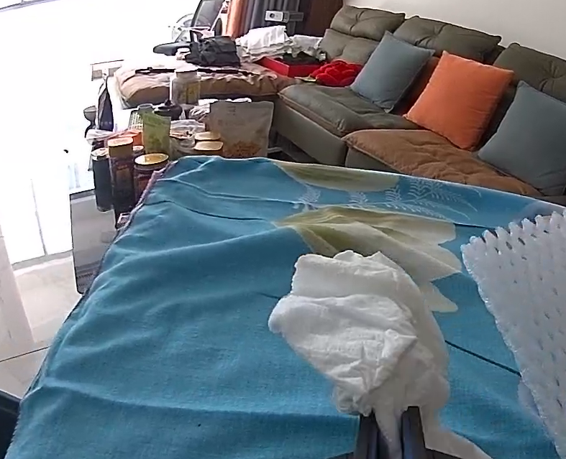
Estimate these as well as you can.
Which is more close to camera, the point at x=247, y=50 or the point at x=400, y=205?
It looks like the point at x=400, y=205 is nearer.

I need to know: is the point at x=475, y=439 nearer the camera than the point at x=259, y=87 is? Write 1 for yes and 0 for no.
1

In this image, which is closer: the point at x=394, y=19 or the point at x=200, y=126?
It looks like the point at x=200, y=126 is nearer.

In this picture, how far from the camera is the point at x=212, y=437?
Roughly 18.5 cm.

